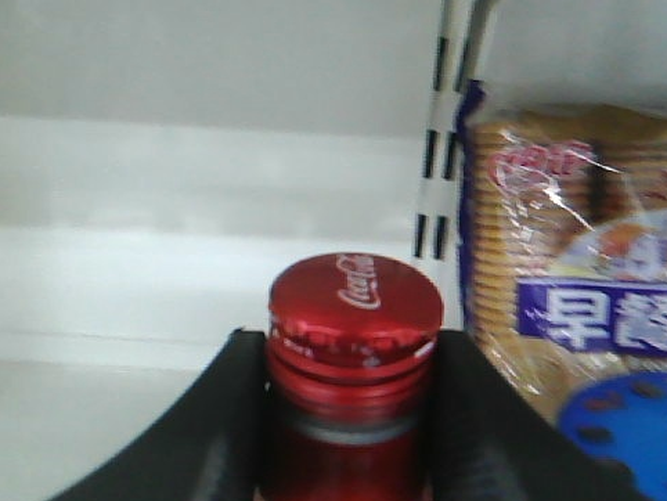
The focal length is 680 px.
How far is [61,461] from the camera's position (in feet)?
1.17

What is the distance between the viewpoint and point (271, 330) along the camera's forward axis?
0.11 meters

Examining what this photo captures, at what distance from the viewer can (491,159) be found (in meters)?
0.33

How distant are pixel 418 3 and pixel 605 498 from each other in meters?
0.33

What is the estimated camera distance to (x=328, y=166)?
1.296 ft

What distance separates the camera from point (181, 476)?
91 mm

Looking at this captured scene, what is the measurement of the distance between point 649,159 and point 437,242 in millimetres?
134

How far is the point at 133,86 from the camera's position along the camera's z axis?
381 mm

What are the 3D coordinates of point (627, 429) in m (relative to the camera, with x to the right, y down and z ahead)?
(0.093, 0.056, 0.218)

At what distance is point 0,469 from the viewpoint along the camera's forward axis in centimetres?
35.2

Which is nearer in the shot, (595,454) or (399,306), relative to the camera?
(399,306)

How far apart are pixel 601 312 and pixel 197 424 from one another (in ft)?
0.85

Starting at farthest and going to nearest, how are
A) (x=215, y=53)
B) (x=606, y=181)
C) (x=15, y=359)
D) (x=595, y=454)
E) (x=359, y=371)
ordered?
(x=15, y=359) → (x=215, y=53) → (x=606, y=181) → (x=595, y=454) → (x=359, y=371)

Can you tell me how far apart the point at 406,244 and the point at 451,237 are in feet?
0.09

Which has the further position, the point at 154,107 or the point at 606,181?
the point at 154,107

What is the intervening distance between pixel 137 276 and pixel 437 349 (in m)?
0.34

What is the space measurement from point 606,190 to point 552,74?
0.286 feet

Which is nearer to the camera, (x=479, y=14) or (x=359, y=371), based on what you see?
(x=359, y=371)

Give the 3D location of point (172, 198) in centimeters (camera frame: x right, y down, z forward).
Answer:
(-9.4, -3.1, 40.3)

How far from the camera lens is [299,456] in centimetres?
10.4

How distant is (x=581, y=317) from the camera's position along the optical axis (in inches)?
12.47

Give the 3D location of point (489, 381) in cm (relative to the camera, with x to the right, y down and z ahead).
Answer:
(2.4, 2.0, 10.7)

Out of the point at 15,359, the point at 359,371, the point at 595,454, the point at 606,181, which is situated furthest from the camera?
the point at 15,359
